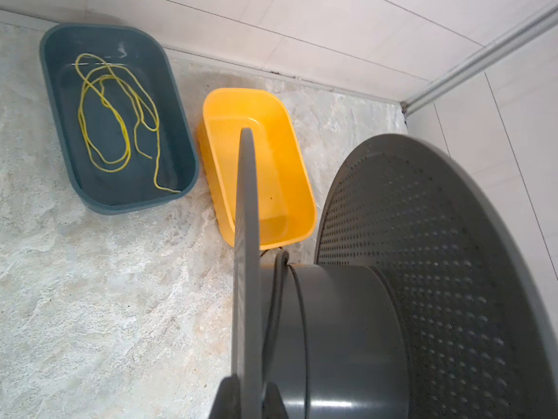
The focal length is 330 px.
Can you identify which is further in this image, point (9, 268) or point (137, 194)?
point (137, 194)

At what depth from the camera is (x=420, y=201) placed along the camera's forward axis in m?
0.122

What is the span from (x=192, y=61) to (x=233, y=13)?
10.2 centimetres

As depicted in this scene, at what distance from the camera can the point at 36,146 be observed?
388mm

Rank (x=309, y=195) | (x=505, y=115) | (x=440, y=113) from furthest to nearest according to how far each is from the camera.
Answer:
(x=440, y=113) > (x=505, y=115) > (x=309, y=195)

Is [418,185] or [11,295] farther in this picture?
[11,295]

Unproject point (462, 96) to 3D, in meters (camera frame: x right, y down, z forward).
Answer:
(0.434, -0.254, 0.840)

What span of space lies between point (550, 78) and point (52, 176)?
91.1cm

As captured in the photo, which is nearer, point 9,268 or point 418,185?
point 418,185

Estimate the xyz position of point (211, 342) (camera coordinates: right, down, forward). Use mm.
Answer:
(-99, 177, 455)

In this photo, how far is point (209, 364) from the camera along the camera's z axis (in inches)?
17.54

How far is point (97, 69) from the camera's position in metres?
0.442

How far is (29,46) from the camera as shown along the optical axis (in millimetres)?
414

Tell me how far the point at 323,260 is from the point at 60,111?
40.5cm

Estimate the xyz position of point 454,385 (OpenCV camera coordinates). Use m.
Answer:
(0.050, 0.047, 0.101)

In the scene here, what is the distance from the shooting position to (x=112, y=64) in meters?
0.448

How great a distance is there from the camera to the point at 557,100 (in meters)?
0.705

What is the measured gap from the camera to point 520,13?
0.692m

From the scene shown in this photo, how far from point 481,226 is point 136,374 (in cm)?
42.1

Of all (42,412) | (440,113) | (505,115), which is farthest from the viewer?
(440,113)

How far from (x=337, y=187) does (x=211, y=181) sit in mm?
332

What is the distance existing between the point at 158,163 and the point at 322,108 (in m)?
0.398

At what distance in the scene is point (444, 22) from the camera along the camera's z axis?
671 mm
